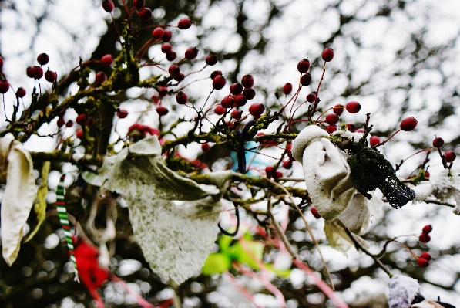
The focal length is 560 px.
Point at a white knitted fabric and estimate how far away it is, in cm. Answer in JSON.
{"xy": [332, 180], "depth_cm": 33.9}
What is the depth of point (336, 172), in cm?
33.7
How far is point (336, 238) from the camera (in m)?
0.486
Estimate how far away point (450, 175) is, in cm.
37.2
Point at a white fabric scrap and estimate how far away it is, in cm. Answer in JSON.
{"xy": [166, 208], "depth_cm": 39.4}
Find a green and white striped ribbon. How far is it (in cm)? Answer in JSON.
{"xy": [65, 222], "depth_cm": 43.7}
